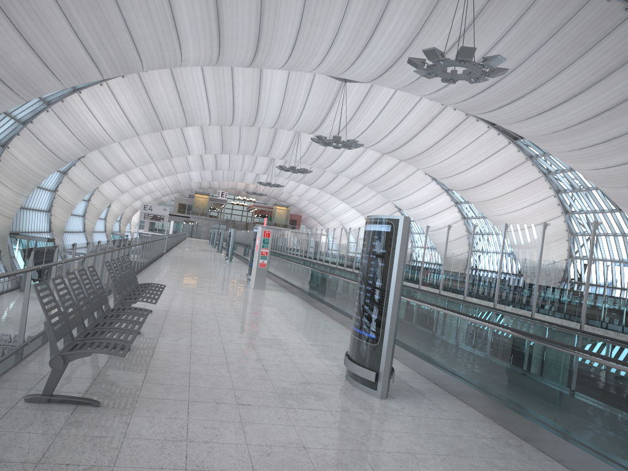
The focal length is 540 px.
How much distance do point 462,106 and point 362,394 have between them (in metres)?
32.0

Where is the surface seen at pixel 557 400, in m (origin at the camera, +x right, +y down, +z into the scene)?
(2.06, 1.39, 4.60)

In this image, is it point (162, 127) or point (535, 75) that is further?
point (162, 127)

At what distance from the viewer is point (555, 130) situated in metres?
33.2

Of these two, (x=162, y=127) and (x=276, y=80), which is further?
(x=162, y=127)

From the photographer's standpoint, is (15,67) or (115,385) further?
(15,67)

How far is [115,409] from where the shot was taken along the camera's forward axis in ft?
13.7

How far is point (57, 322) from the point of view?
414 cm

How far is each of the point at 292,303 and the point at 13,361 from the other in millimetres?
8613

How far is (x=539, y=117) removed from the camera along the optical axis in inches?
1272

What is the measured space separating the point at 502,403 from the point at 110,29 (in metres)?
25.0

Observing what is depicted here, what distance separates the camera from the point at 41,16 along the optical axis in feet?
75.3

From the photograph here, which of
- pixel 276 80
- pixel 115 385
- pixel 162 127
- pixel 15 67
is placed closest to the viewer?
pixel 115 385

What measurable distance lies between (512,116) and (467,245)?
26720 millimetres

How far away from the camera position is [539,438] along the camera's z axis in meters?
4.60

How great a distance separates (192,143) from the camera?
61419 millimetres

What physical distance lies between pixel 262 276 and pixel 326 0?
49.3 feet

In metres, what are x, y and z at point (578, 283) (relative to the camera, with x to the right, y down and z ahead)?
(3.27, 0.60, 6.74)

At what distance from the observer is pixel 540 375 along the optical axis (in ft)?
15.9

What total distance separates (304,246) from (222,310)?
1325 centimetres

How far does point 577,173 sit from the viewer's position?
43281mm

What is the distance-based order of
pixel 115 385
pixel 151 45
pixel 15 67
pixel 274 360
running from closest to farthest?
pixel 115 385, pixel 274 360, pixel 15 67, pixel 151 45

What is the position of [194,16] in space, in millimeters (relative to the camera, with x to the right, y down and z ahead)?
(-5527, -10131, 25202)
